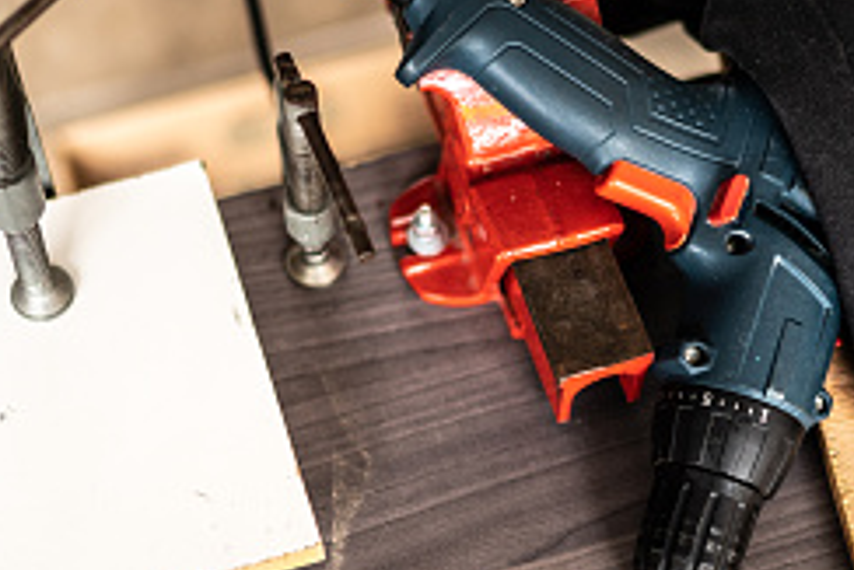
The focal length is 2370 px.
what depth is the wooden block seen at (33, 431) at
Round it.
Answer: 83 centimetres
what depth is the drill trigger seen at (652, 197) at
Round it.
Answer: 82 centimetres
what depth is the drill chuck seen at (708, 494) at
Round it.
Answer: 81 centimetres
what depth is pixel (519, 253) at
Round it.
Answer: 83 centimetres
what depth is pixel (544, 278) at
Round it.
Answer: 83 centimetres
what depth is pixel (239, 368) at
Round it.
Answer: 84 centimetres
